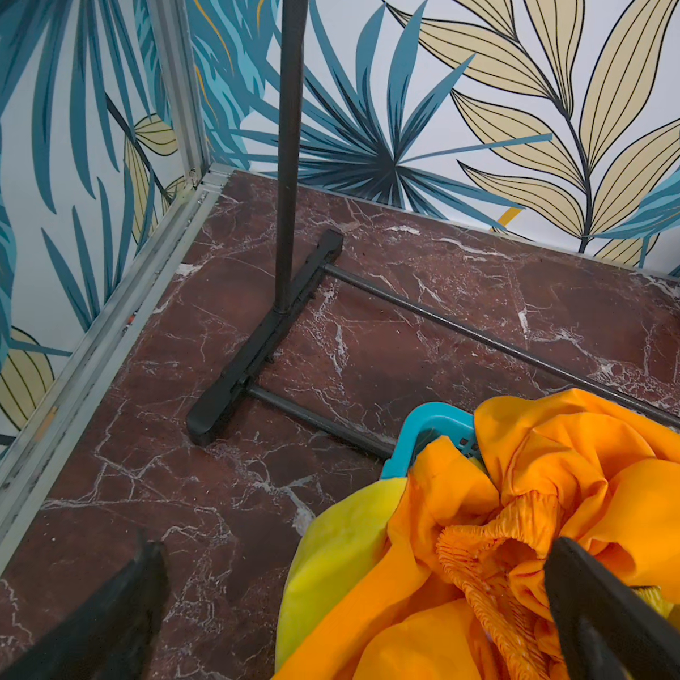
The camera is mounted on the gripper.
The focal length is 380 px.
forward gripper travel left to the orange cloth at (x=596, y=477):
11.6 cm
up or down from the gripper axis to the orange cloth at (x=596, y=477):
down
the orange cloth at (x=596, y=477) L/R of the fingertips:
right
